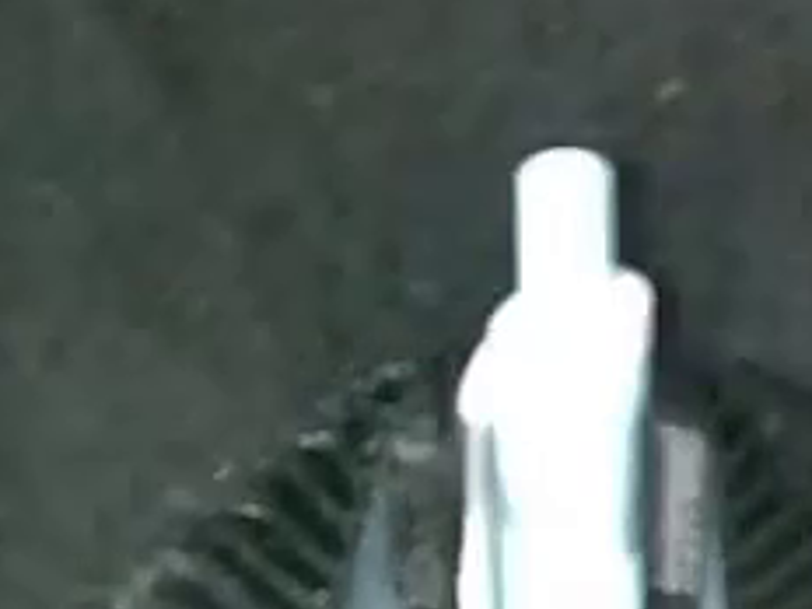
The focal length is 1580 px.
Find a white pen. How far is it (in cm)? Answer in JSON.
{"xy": [551, 586], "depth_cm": 12.0}
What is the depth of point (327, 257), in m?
0.12
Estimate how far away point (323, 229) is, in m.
0.12
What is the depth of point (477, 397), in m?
0.12
